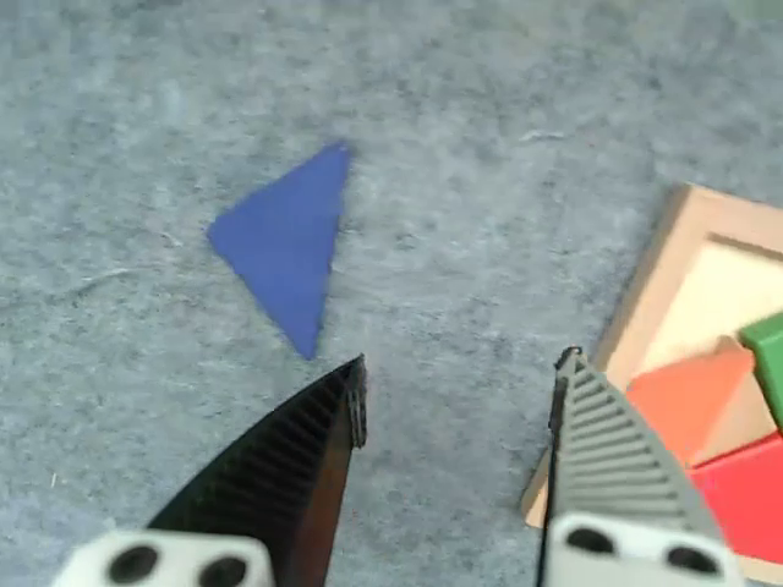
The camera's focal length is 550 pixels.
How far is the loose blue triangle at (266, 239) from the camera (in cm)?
14.4
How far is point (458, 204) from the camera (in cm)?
15.1
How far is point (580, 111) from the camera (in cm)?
14.1
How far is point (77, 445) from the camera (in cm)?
19.1
